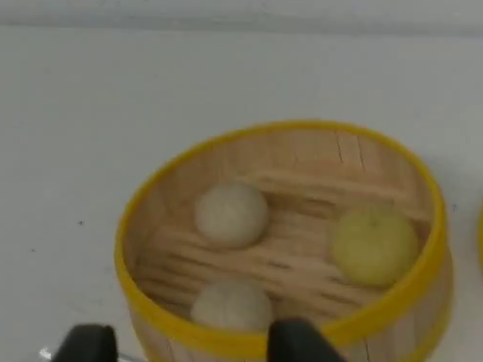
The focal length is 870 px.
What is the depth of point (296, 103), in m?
0.805
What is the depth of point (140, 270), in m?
0.617
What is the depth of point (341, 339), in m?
0.496
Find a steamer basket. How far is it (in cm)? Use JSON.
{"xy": [326, 166], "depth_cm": 65.8}
